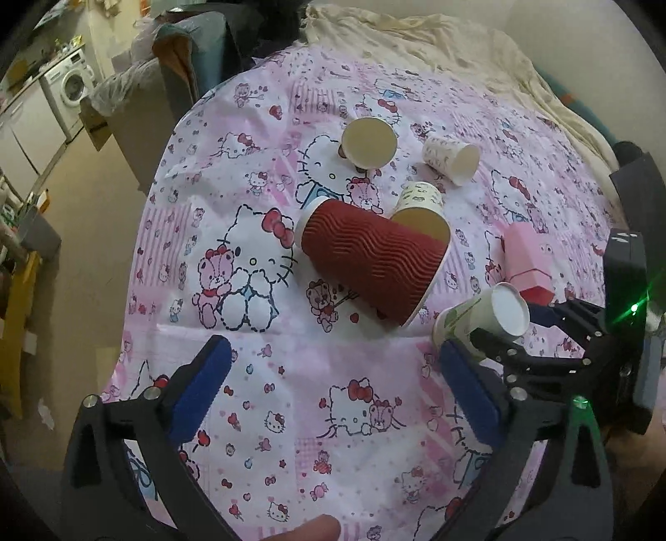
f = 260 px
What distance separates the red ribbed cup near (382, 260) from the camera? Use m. 0.197
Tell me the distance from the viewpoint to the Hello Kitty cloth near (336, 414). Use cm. 19.3
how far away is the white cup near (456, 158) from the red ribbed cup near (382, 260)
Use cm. 22.3
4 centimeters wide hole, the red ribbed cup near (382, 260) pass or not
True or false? False
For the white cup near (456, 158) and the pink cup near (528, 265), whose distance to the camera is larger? white cup
